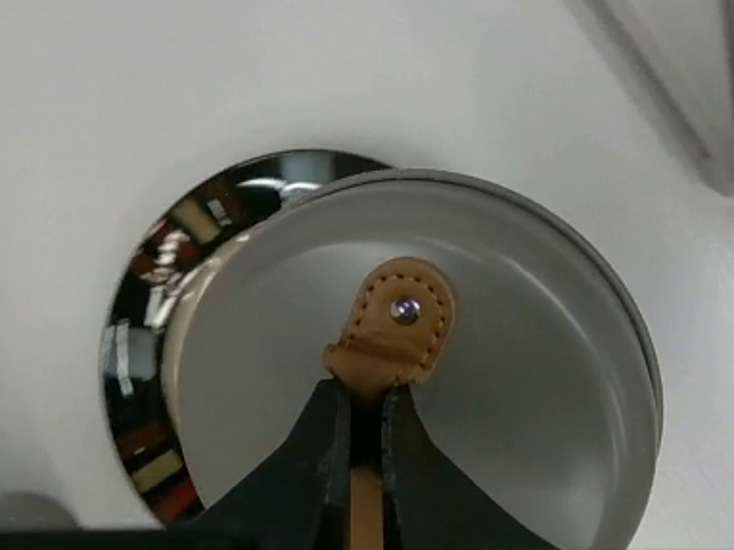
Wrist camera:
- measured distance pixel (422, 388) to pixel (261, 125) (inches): 12.0
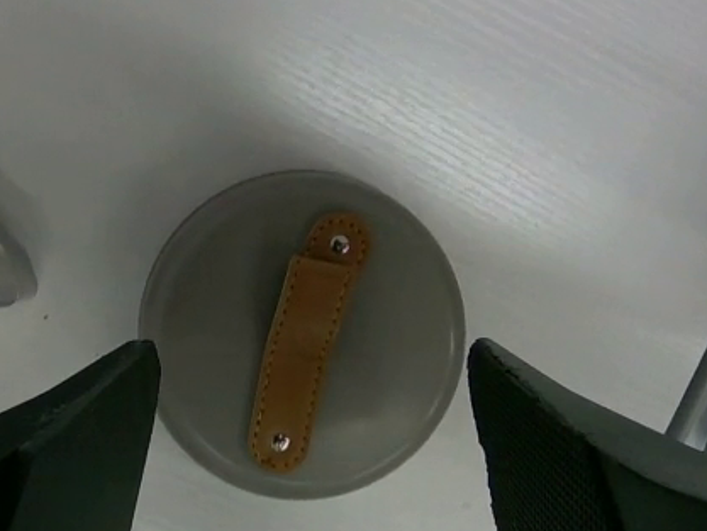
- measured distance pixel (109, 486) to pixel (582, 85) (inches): 8.1
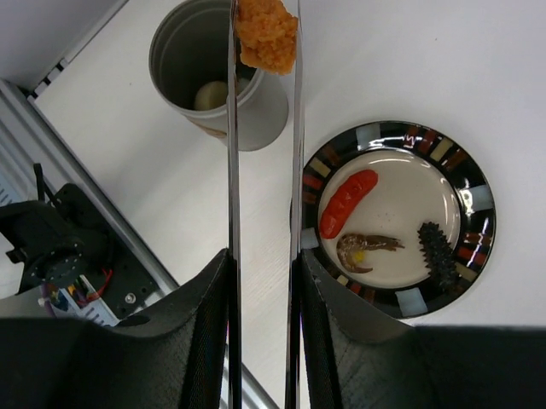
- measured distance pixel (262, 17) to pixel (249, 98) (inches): 4.1
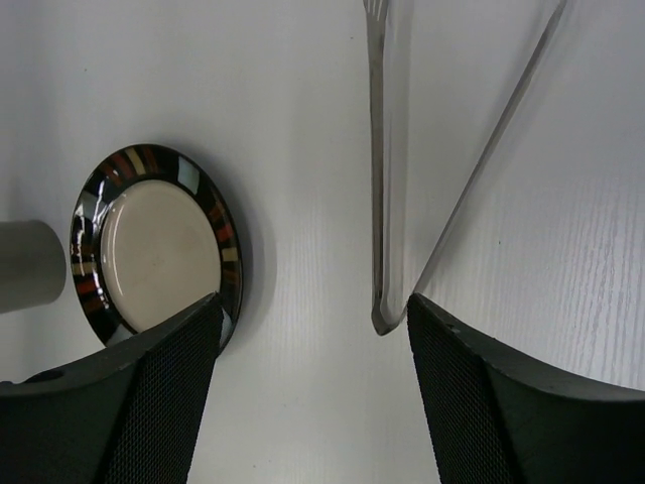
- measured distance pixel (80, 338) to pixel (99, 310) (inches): 3.5
